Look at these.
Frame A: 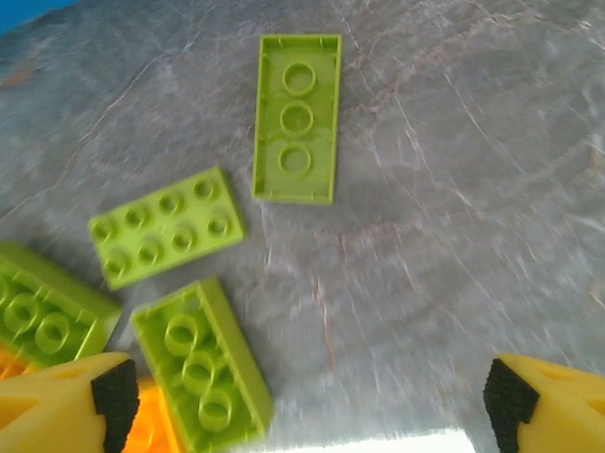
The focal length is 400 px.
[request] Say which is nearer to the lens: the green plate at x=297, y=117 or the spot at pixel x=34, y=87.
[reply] The green plate at x=297, y=117 sits closer.
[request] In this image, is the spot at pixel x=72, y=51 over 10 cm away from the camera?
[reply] Yes.
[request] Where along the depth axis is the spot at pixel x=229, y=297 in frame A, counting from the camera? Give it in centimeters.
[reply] The camera is 17.4 cm from the spot at pixel x=229, y=297 in frame A.
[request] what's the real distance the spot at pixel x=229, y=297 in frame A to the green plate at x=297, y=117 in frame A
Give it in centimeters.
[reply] The distance is about 8.2 cm.
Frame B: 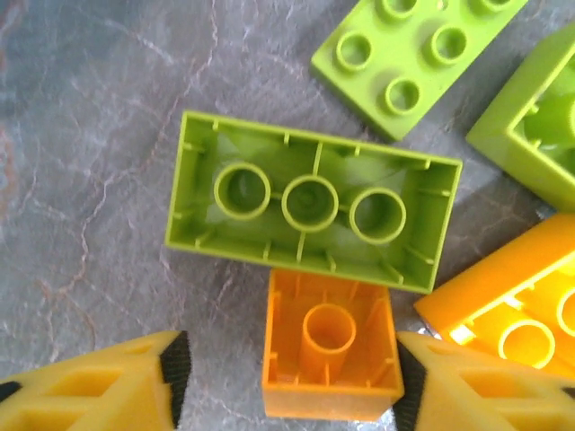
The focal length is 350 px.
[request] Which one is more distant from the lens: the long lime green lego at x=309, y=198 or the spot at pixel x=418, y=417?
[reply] The more distant is the long lime green lego at x=309, y=198.
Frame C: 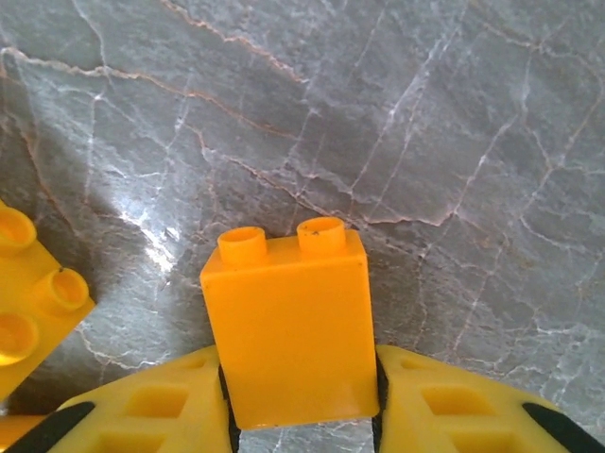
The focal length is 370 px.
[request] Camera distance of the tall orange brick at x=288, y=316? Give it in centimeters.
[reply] Depth: 7.1 cm.
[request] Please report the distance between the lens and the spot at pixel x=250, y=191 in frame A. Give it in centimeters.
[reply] About 17.1 cm.
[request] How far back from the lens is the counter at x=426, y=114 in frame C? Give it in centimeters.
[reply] Close to 7.4 cm.
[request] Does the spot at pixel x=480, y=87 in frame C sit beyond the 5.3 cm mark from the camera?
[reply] Yes.
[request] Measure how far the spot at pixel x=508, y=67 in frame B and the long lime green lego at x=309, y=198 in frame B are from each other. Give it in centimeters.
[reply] 6.6 cm or so.
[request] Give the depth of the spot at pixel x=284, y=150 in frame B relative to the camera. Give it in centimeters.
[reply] The camera is 9.9 cm from the spot at pixel x=284, y=150 in frame B.
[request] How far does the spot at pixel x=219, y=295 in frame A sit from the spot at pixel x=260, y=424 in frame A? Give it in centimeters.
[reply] Approximately 5.2 cm.
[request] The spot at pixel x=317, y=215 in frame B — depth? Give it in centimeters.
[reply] About 9.2 cm.
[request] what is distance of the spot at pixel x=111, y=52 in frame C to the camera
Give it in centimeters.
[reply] Its depth is about 7.0 cm.
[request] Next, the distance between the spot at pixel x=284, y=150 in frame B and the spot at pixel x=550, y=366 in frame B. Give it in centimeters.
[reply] Looks like 8.9 cm.
